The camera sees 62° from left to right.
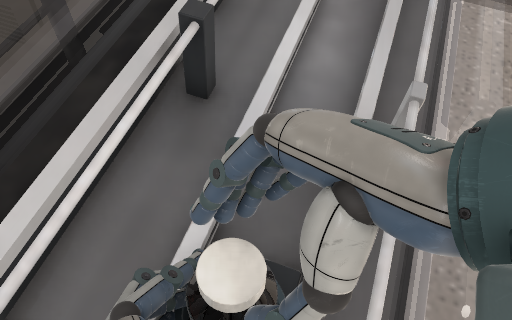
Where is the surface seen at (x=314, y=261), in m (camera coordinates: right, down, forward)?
(0.024, 0.042, 0.176)

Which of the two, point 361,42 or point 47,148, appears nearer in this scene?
point 47,148

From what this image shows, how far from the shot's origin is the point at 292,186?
0.274 meters

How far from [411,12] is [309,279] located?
61.1cm

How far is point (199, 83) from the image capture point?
0.523 m

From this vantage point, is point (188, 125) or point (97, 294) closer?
point (97, 294)

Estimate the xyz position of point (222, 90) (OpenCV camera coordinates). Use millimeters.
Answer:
(-43, -90, 556)

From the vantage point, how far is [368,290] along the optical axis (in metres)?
0.416

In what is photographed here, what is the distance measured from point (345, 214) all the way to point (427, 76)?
1.618 feet

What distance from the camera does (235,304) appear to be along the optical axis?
252 mm

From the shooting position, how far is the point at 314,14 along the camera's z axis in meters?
0.660

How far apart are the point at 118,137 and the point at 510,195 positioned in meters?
0.303

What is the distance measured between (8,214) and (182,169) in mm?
176

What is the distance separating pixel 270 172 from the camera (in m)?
0.265

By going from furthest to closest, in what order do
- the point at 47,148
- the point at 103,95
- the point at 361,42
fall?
the point at 361,42, the point at 103,95, the point at 47,148

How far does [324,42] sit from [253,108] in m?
0.195

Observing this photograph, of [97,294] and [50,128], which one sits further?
[50,128]

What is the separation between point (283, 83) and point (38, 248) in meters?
0.367

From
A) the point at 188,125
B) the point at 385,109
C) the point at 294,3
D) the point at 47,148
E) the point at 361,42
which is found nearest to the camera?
the point at 47,148

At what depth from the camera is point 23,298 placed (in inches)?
15.42

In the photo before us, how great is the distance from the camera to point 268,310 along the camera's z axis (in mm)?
219

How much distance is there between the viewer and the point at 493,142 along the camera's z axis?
133 millimetres

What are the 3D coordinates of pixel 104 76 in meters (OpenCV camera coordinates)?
(-0.171, -0.094, 0.486)
